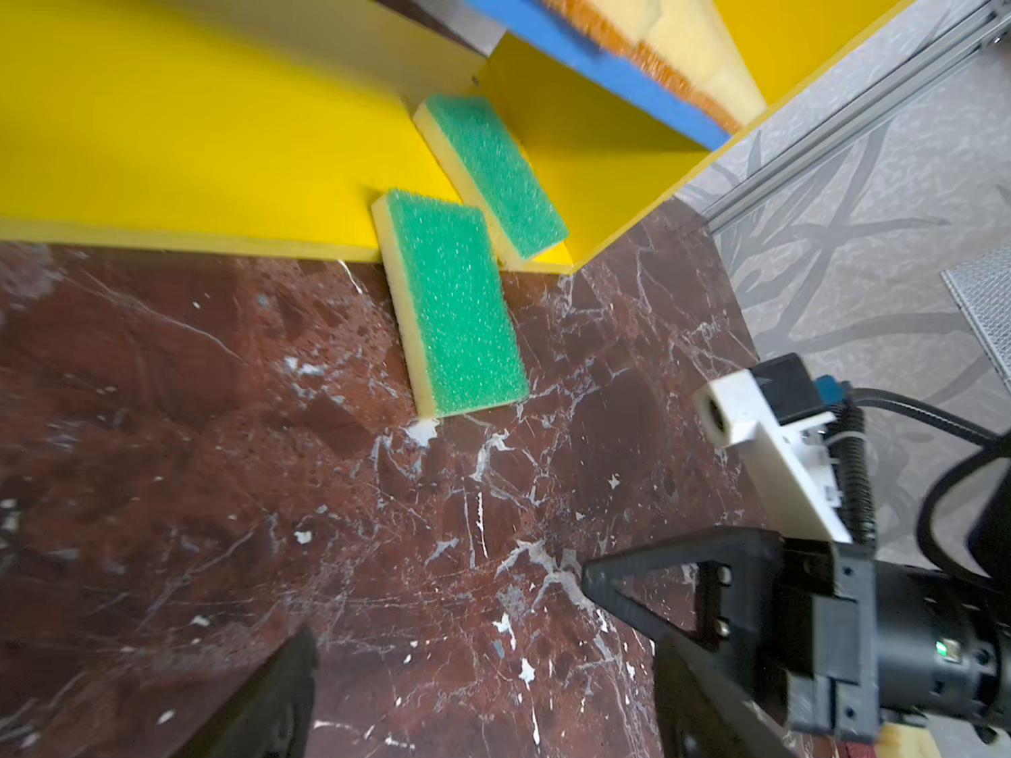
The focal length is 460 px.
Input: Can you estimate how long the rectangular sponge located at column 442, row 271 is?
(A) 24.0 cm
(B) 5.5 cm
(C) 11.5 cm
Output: C
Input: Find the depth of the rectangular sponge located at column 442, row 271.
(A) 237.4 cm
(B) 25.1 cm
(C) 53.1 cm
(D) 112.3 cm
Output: B
